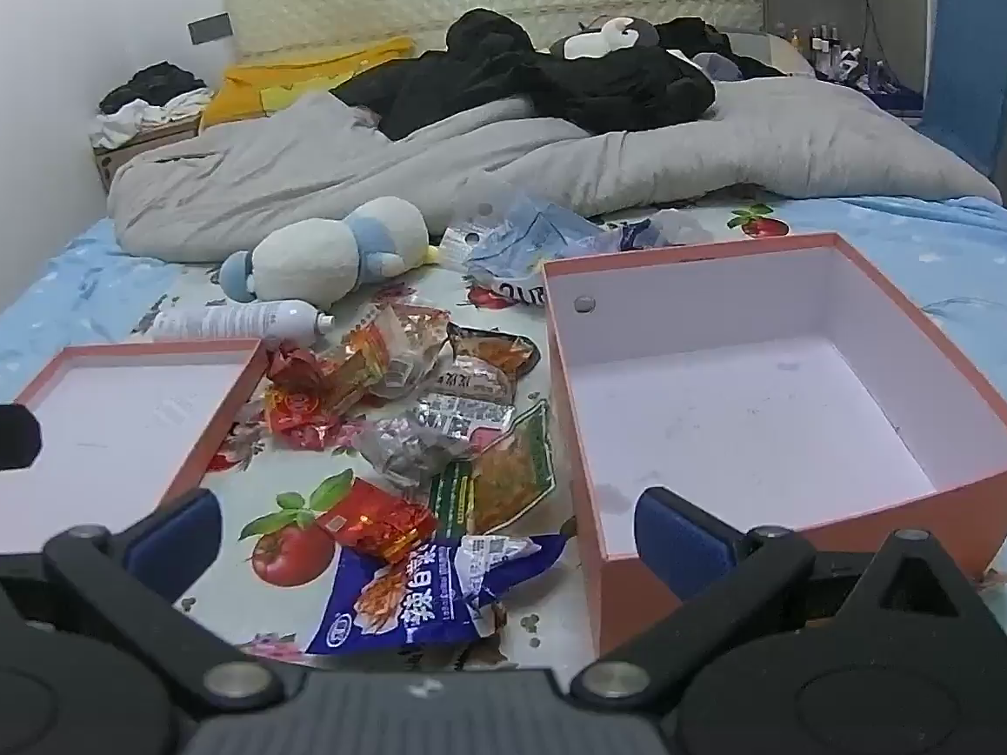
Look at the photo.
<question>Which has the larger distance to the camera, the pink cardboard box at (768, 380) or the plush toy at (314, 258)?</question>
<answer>plush toy</answer>
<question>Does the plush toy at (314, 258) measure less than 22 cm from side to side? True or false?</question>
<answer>true</answer>
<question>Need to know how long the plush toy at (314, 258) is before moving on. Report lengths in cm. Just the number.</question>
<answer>26.4</answer>
